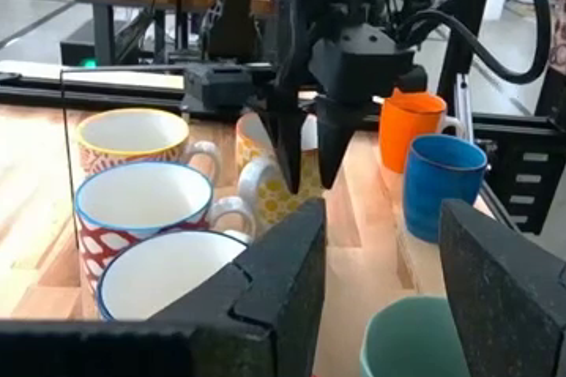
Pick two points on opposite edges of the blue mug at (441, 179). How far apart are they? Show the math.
Actual span ≈ 12.2 cm
Edges: (427, 241), (452, 138)
Span in pixels = sqrt((452 - 427)^2 + (241 - 138)^2) = 106 px
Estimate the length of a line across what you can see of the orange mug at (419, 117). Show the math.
Actual span ≈ 10.3 cm
Edges: (381, 142), (445, 102)
Span in pixels = sqrt((445 - 381)^2 + (142 - 102)^2) = 75 px
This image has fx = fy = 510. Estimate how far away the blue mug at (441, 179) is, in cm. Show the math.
Distance = focal length * actual span / span in pixels = 510 * 12.2 / 106 = 58.7 cm
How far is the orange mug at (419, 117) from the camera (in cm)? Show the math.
Distance = focal length * actual span / span in pixels = 510 * 10.3 / 75 = 70.0 cm
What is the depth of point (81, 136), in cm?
39.2
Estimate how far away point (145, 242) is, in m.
0.29
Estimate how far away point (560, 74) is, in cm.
314.2
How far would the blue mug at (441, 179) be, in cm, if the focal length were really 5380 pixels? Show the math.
Distance = focal length * actual span / span in pixels = 5380 * 12.2 / 106 = 619.2 cm
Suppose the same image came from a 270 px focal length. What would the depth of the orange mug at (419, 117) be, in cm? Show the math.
Distance = focal length * actual span / span in pixels = 270 * 10.3 / 75 = 37.1 cm
